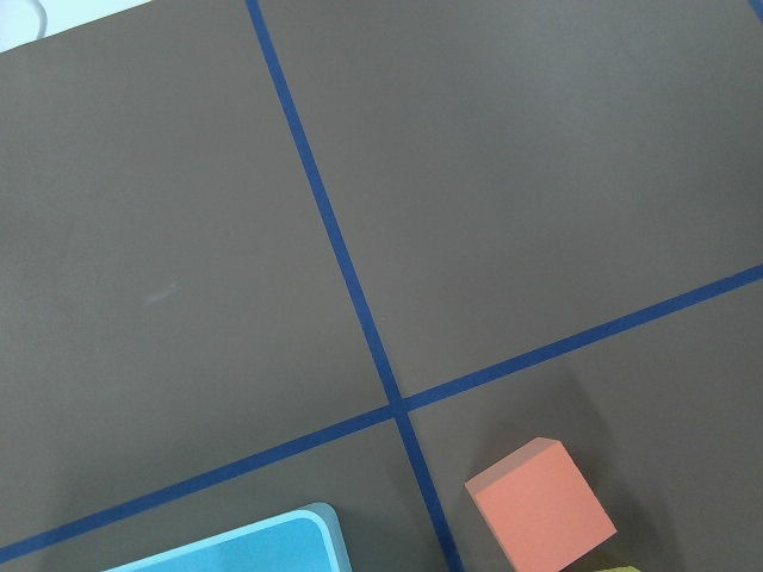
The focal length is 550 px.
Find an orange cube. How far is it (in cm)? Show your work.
Position in the image: (544, 515)
Opposite edges: (496, 536), (585, 481)
Size in the image = √((585 − 496)² + (536 − 481)²) = 105 px
Real size ≈ 6.5 cm
Distance from the camera = focal length × real size / size in the image = 550 × 6.5 / 105 = 34.0 cm
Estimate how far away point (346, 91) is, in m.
0.467
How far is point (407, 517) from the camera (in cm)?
39.5
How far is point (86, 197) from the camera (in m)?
0.453
